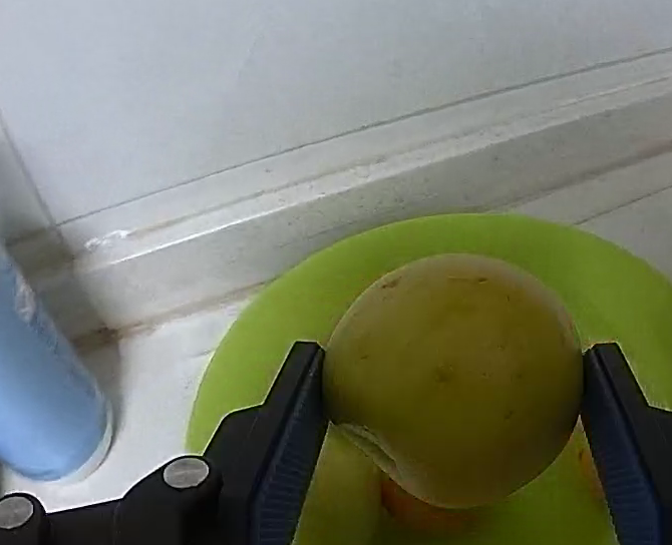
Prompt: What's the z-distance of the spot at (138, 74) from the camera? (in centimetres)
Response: 22.8 cm

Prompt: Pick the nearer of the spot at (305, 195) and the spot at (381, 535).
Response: The spot at (381, 535)

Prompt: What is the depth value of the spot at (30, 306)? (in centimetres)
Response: 20.4 cm

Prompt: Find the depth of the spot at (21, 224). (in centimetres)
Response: 25.9 cm

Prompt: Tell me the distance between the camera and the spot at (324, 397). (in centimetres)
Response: 11.2 cm

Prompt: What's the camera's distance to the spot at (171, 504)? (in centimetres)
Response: 7.7 cm

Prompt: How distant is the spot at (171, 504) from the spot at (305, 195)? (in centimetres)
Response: 21.6 cm

